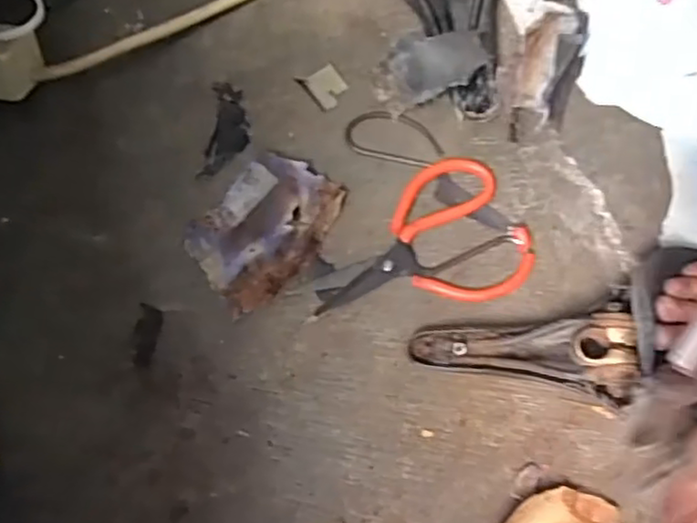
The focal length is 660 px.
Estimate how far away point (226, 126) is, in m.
0.569
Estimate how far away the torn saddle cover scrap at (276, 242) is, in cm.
55.5
